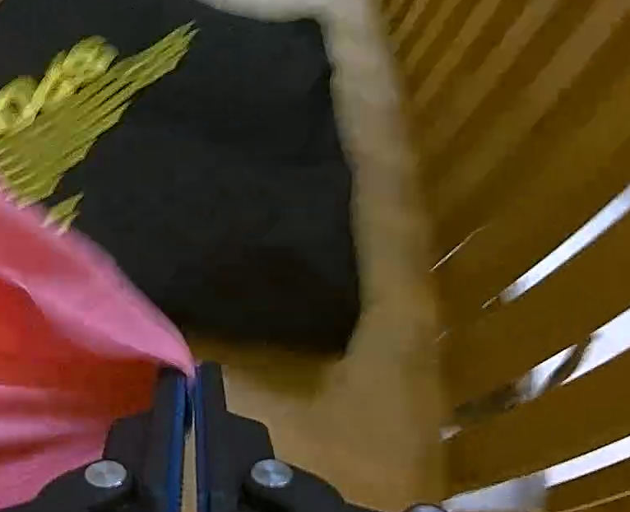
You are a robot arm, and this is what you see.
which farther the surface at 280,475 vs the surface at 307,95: The surface at 307,95.
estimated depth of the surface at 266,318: 211 mm.
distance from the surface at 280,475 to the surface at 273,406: 130 mm.
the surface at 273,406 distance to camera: 206 mm.
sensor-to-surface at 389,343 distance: 253 mm.
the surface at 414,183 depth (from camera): 336 mm.
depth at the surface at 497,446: 217 mm.
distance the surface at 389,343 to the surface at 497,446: 77 mm.
